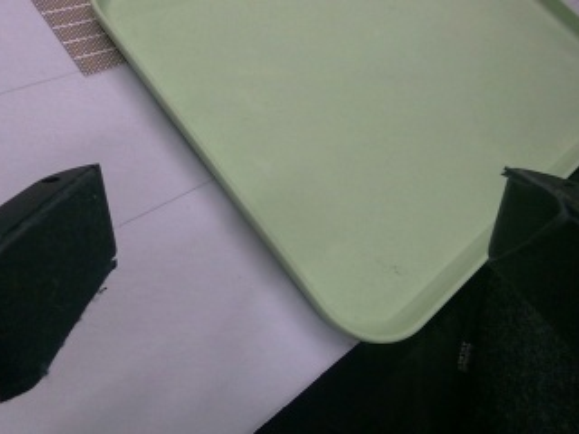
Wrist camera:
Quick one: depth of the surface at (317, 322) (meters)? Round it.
About 0.18 meters
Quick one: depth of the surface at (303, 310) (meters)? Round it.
About 0.18 meters
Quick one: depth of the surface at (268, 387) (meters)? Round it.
About 0.16 meters
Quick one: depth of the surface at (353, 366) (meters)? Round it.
About 0.20 meters
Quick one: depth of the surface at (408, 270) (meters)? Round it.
About 0.21 meters
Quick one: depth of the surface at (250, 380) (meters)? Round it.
About 0.16 meters
